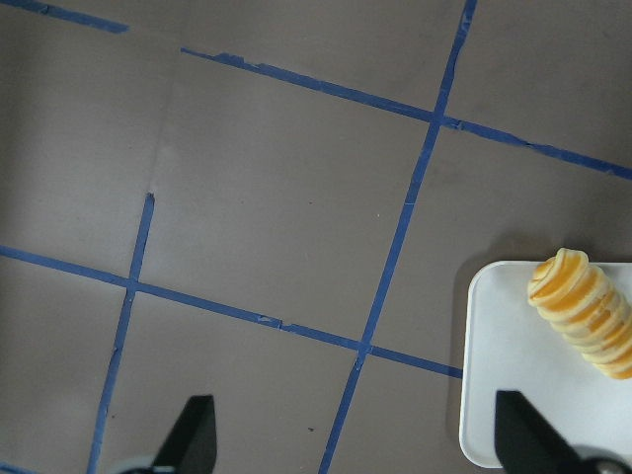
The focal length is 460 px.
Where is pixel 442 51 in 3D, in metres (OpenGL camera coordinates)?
(0.115, 0.170, -0.422)

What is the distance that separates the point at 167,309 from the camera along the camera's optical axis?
46.4 cm

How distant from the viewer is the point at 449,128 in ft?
1.418

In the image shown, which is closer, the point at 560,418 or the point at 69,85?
the point at 69,85

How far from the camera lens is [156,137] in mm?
437

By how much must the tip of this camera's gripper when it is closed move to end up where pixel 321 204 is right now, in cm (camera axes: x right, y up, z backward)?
(-0.8, 8.9, -28.5)

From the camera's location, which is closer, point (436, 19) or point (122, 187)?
point (436, 19)

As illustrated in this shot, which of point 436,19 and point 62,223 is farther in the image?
point 62,223

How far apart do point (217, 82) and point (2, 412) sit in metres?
0.414

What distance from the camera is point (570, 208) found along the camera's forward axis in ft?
1.451

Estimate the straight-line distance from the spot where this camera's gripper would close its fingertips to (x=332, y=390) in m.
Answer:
0.330

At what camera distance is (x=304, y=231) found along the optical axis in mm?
449

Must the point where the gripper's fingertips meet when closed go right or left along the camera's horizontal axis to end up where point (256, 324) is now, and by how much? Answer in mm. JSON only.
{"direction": "left", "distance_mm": 74}

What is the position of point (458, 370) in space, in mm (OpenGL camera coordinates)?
(144, -137, -469)

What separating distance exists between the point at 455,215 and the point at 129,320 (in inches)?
13.47

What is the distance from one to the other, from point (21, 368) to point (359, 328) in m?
0.355

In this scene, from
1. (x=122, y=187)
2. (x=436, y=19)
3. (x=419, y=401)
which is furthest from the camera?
(x=419, y=401)

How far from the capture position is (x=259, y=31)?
42.1cm

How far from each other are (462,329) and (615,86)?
270 mm

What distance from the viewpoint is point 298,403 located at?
477 mm

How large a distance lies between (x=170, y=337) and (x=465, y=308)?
30.0 cm

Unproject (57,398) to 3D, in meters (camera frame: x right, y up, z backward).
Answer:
(-0.274, -0.170, -0.481)

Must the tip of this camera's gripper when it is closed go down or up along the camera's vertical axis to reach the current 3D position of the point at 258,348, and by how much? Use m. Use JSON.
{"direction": "down", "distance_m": 0.056}

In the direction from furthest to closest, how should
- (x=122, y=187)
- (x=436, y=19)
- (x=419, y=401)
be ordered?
(x=419, y=401) > (x=122, y=187) > (x=436, y=19)

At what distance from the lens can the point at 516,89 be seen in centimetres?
42.6

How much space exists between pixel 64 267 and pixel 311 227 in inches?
9.89

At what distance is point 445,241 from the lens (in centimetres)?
44.9
